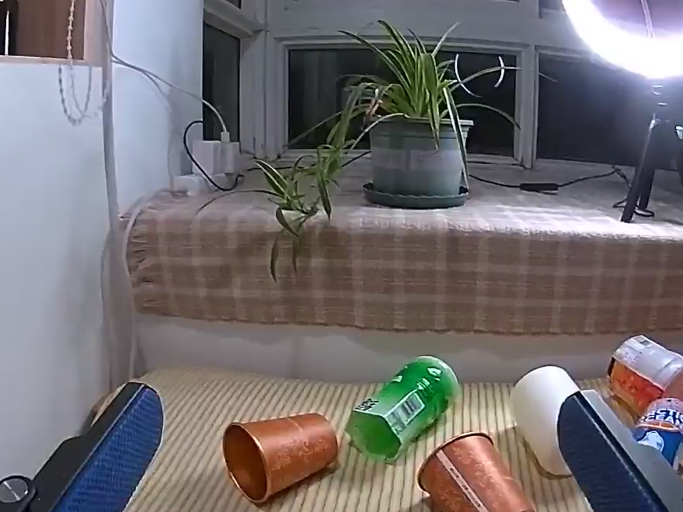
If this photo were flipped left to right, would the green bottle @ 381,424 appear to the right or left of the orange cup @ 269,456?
left
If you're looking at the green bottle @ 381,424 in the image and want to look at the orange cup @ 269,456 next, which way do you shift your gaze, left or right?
left
